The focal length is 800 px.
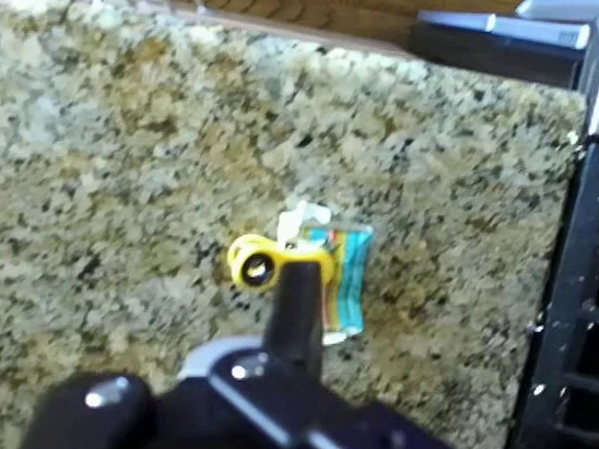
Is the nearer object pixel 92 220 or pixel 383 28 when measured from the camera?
pixel 92 220

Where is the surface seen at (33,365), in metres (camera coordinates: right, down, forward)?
(-0.193, 0.104, 0.616)

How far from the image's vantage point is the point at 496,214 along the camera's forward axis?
591 millimetres

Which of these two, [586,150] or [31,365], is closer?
[586,150]

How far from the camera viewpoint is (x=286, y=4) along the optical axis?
5.226ft

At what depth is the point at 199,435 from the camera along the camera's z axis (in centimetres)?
11.4

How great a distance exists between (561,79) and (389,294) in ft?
0.719

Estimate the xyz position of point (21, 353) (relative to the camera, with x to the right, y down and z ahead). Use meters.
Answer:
(-0.201, 0.094, 0.613)

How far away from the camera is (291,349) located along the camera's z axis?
5.02 inches

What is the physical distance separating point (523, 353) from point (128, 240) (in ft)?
1.030

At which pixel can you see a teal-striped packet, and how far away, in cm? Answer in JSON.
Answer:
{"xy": [352, 268], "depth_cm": 58.6}

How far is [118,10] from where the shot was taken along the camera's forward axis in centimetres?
55.2

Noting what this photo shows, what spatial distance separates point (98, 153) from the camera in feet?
1.877

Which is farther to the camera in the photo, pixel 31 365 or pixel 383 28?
pixel 383 28

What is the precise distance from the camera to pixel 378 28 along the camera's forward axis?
5.261 ft

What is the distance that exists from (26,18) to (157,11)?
82 mm

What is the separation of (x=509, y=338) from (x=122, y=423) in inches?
21.73

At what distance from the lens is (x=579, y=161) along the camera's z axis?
0.578 meters
